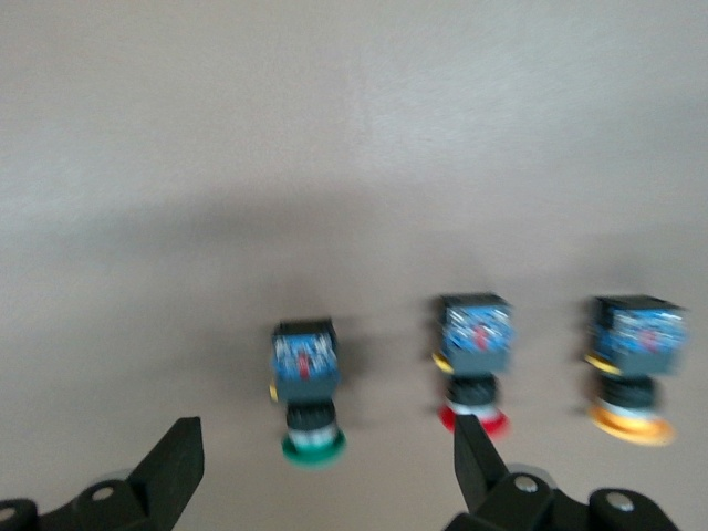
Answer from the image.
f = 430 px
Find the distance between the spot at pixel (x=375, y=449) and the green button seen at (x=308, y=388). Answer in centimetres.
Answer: ~7.9 cm.
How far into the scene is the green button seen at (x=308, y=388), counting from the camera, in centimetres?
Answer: ~22.7 cm.
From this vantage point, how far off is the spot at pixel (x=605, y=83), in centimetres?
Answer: ~22.0 cm.
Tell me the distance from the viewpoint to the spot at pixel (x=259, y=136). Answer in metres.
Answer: ~0.227 m.
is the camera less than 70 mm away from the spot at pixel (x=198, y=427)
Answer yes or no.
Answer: No.
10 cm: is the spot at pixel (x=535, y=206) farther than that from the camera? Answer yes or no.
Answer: Yes.
